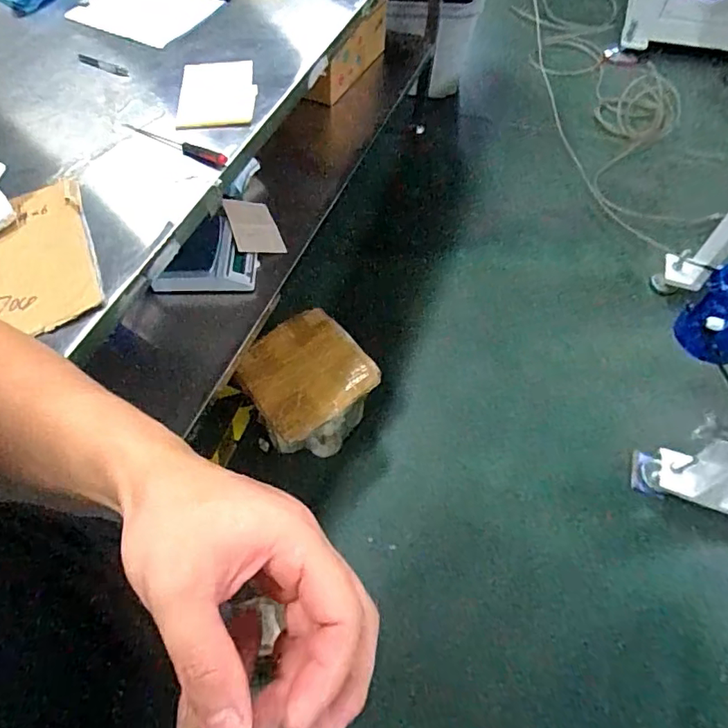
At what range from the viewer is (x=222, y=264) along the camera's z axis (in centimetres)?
112.5

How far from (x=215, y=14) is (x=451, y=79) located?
3.813 ft

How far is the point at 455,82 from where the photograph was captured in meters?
1.891

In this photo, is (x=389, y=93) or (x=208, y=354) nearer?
(x=208, y=354)

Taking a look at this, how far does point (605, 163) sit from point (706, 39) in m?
0.566

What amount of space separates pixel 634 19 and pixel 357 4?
1.526m

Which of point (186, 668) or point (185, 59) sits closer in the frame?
point (186, 668)

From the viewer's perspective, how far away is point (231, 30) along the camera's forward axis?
925 millimetres

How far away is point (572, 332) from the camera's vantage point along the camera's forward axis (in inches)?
65.43

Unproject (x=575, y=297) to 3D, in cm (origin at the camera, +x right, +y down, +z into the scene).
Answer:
(61.8, -21.8, 170.0)

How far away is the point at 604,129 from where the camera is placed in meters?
1.948

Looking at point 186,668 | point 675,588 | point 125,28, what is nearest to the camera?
point 186,668

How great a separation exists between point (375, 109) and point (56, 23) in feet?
2.928

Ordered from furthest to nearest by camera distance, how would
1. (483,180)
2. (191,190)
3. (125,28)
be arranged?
(483,180) > (125,28) > (191,190)

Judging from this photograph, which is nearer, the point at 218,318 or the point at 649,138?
the point at 218,318

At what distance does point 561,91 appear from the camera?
202.2cm

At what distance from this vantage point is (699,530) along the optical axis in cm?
143.7

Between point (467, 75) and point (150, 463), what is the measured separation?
2.057 metres

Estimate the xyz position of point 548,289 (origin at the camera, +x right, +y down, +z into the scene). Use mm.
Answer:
(553, -246, 1730)

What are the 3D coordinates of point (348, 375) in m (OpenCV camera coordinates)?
(-0.045, 0.018, 1.244)

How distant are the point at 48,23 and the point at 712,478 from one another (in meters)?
1.772

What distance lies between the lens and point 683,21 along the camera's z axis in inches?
75.36

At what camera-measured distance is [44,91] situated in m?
0.848
